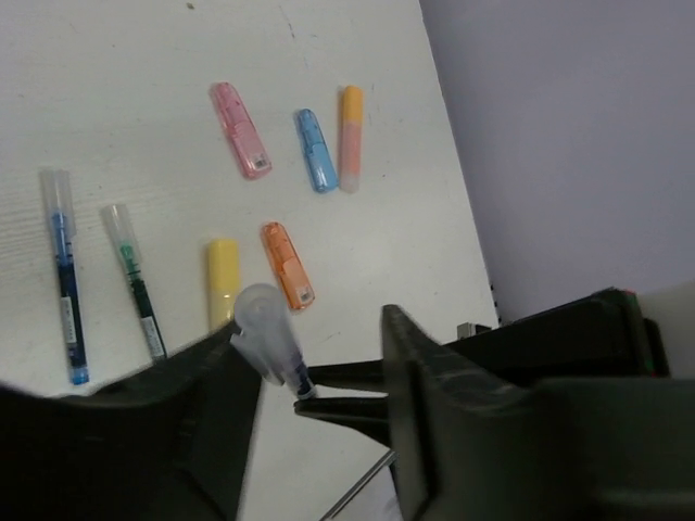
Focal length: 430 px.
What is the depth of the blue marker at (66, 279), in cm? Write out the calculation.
Actual size ≈ 14.1 cm
Opposite edges: (54, 170), (79, 384)
Size in the image = sqrt((79 - 54)^2 + (384 - 170)^2) = 215 px
Depth = focal length * actual size / size in the image = 430 * 14.1 / 215 = 28.2 cm
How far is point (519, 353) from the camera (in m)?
0.15
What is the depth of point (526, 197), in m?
0.66
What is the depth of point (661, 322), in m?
0.15
